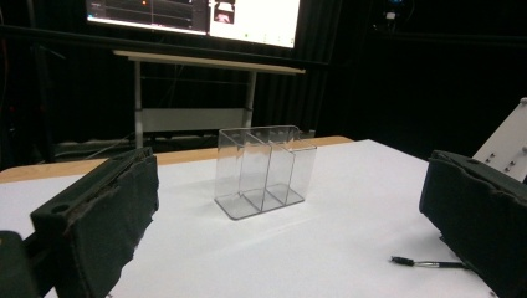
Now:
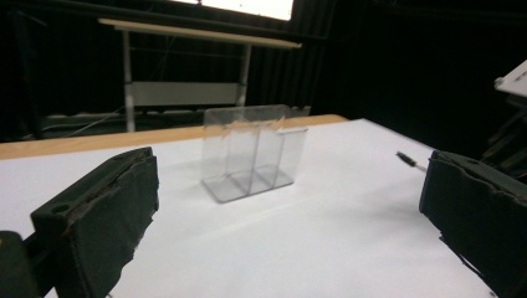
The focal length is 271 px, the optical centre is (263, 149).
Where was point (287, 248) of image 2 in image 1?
[302, 263]
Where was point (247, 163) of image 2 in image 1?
[259, 182]
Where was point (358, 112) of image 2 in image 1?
[363, 133]
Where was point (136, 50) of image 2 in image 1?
[146, 79]
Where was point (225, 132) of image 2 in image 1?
[238, 152]
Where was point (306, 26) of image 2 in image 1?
[308, 53]
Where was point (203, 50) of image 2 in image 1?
[210, 77]
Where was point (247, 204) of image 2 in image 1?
[260, 220]
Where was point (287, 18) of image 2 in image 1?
[291, 46]
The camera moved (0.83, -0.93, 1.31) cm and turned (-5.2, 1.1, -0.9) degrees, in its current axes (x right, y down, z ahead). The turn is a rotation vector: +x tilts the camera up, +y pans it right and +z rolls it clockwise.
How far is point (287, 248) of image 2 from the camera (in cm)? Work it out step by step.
In image 1: (302, 263)
Lens distortion: small
Without the rotation = (302, 263) rotated by (5.2, -1.1, 0.9) degrees = (294, 235)
Disparity in y = 235 - 248 = -13 px
Pixels from centre = 235 - 149 = 86 px
Depth = (focal length * move down - pixels from centre * move ahead) / disparity = (271 * (-0.93) - 86 * 1.31) / (-13) = (-252.03 - 112.66) / (-13) = -364.69 / (-13) = 28.1 cm
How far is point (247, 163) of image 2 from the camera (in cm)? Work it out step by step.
In image 1: (259, 182)
Lens distortion: small
Without the rotation = (259, 182) rotated by (5.2, -1.1, 0.9) degrees = (254, 157)
Disparity in x = 254 - 247 = 7 px, too small to triangulate
Depth by eye ≈ 32.8 cm
